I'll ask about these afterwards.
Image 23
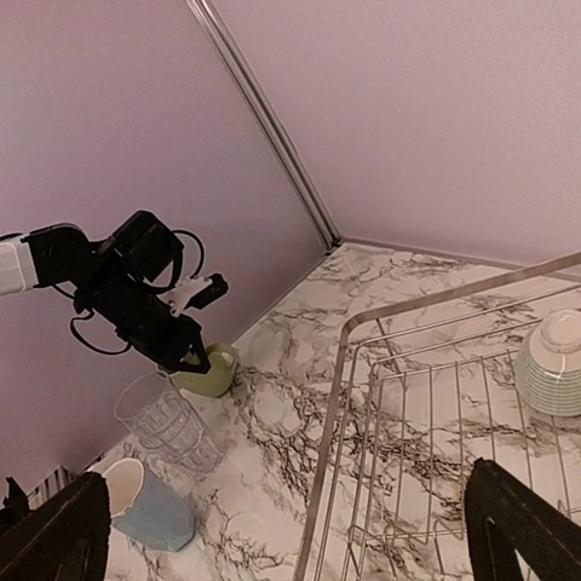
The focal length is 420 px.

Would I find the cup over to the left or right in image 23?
left
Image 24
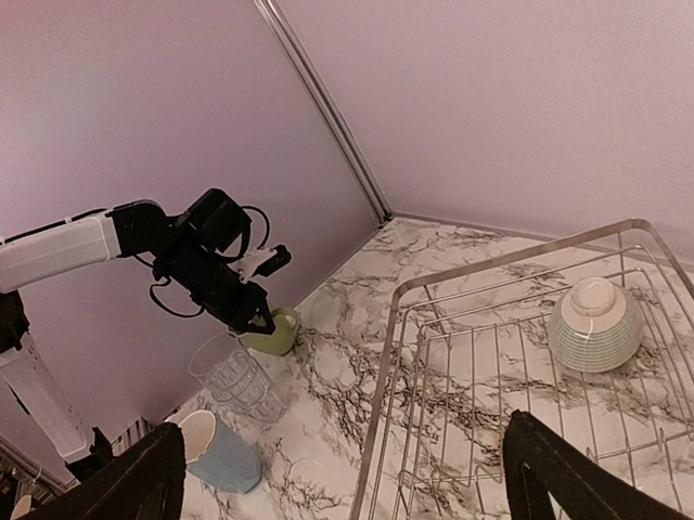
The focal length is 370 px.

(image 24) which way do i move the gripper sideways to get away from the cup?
right
